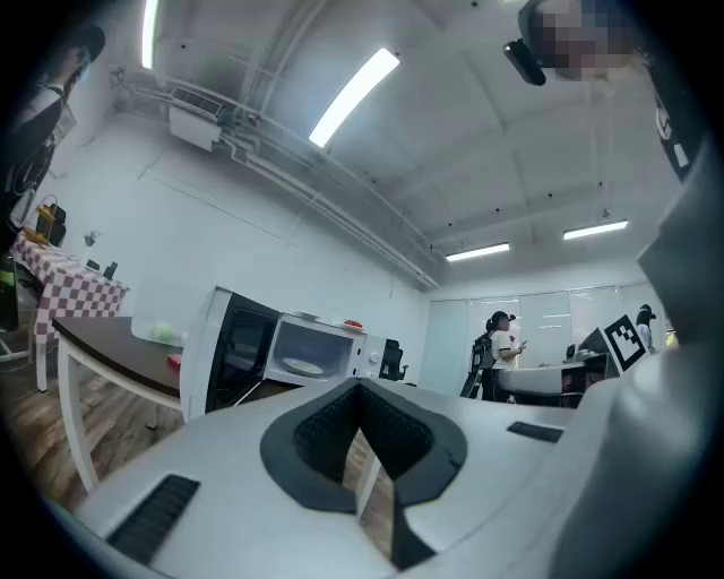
How far does the camera sit from pixel 370,362 in feet? Round it. -> That's 2 ft.
At what distance from the camera does pixel 393,344 appear in feet? Round it. -> Roughly 10 ft from the viewpoint.
the depth at pixel 402,216 in feet? Round it. -> Pixel 402,216 sits about 9 ft away.
Please tell me the depth of pixel 432,266 as seen from the camera. (Unit: feet) Round it. -> Roughly 14 ft from the viewpoint.
Pixel 371,228 and pixel 313,357: which of them is farther from the lens? -> Pixel 371,228 is further away.
How far is pixel 289,146 from me, looking through this camera in feet? Round it. -> Its depth is about 7 ft.
